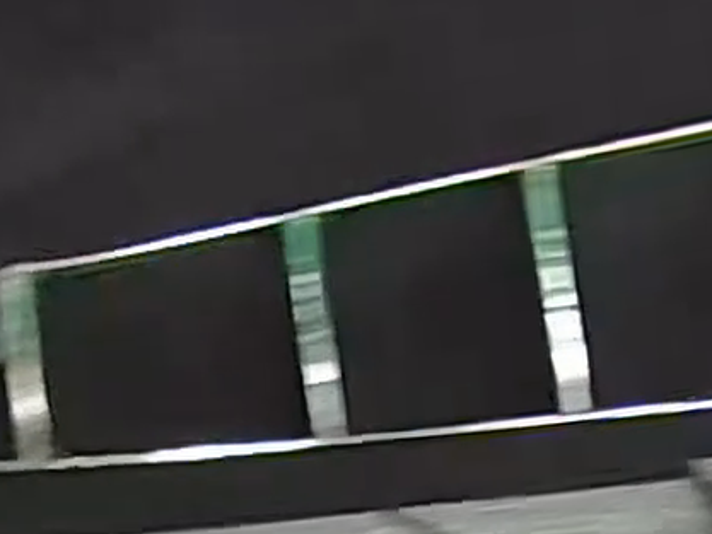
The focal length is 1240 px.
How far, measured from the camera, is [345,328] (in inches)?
15.78

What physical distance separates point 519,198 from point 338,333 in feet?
0.24

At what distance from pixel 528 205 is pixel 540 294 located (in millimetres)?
29

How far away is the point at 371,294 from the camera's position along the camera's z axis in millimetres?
402

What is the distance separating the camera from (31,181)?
466 millimetres

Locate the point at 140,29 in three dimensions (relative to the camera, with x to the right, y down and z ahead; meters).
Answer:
(-0.079, -0.087, 0.462)

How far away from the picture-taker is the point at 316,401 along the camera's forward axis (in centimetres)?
39.7

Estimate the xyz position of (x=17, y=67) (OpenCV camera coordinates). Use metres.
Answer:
(-0.124, -0.073, 0.458)

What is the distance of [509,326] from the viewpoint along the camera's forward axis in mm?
399

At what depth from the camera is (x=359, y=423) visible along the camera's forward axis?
0.40 m

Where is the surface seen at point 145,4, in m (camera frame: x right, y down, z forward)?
(-0.077, -0.096, 0.459)

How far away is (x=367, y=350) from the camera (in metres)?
0.40

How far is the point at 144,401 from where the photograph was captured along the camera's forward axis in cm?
40.3

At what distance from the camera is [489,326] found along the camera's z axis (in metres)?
0.40
